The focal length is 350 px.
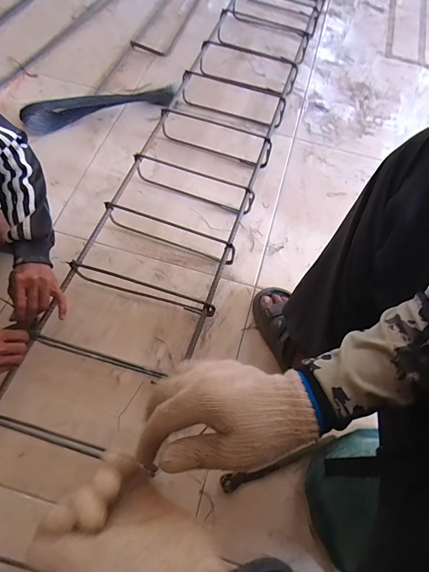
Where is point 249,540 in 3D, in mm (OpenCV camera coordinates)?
(58, 421, 581)

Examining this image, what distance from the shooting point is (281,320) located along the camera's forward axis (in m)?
0.684

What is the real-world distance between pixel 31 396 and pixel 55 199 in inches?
18.78

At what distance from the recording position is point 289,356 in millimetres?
617

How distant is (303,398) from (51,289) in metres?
0.476

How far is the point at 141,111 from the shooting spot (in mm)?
1007

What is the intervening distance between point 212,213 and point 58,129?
49.9 cm

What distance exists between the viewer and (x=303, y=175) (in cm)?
94.2

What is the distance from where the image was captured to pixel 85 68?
3.607 feet

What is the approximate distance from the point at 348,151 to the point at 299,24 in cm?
61.4

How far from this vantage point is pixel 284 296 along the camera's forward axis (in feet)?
2.476

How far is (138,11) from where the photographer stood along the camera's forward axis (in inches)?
47.36

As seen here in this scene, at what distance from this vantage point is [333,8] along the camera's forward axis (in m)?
1.301

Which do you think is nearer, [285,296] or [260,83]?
[285,296]

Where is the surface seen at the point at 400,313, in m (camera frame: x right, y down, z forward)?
(0.171, 0.025, 0.322)

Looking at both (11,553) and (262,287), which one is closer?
(11,553)

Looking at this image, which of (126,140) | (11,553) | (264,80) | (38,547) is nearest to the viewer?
(38,547)

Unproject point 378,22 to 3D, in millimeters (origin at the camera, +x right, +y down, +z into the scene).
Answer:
(613, -981, 1305)

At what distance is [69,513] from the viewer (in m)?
0.276

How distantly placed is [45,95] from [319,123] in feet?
2.730

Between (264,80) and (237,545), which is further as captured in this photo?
(264,80)

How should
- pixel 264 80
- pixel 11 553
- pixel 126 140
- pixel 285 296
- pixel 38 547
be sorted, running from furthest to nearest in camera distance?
pixel 264 80 > pixel 126 140 > pixel 285 296 > pixel 11 553 > pixel 38 547

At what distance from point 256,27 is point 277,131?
49.8 centimetres
